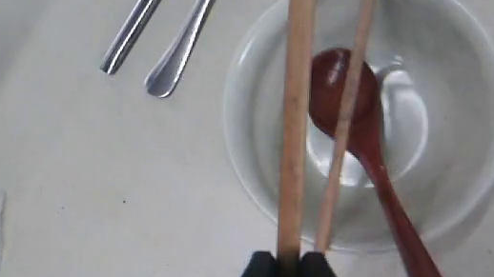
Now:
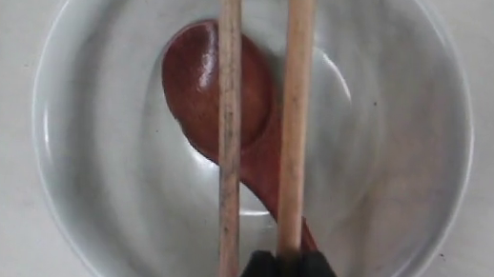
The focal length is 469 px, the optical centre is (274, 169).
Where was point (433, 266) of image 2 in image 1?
[479, 256]
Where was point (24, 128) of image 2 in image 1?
[196, 111]
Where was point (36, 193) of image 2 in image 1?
[191, 157]
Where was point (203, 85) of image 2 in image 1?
[330, 83]
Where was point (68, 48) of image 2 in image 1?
[259, 41]
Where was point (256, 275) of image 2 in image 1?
on the gripper
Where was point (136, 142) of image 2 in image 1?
[275, 121]
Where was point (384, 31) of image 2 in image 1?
[458, 61]
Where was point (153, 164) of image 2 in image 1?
[281, 139]
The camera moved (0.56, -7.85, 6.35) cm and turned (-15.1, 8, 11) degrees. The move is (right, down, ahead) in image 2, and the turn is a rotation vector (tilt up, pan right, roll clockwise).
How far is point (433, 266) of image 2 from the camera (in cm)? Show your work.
Match in image 1: (479, 256)
Lens distortion: small
Corrected for the turn = (479, 256) rotated by (15.1, -8, -11) degrees = (405, 98)
Shift in y = 98 - 266 = -168 px
Pixels from centre = 98 - 169 = -71 px
Depth = (focal length × move down - pixels from centre × move ahead) / shift = (469 × (-7.85) - (-71) × 6.35) / (-168) = (-3681.65 - (-450.85)) / (-168) = -3230.8 / (-168) = 19.2 cm
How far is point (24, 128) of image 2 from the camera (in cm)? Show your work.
Match in image 1: (196, 111)
Lens distortion: small
Corrected for the turn = (196, 111) rotated by (15.1, -8, -11) degrees = (95, -1)
Shift in y = -1 - 128 = -129 px
Pixels from centre = -1 - 169 = -170 px
Depth = (focal length × move down - pixels from centre × move ahead) / shift = (469 × (-7.85) - (-170) × 6.35) / (-129) = (-3681.65 - (-1079.5)) / (-129) = -2602.15 / (-129) = 20.2 cm
